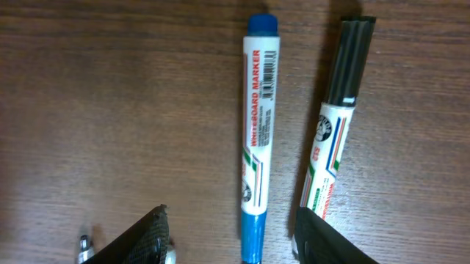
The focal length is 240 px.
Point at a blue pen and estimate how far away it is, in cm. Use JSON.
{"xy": [261, 40], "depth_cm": 10.1}
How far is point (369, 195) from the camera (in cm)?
14.4
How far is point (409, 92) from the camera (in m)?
0.122
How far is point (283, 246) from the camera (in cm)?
16.1
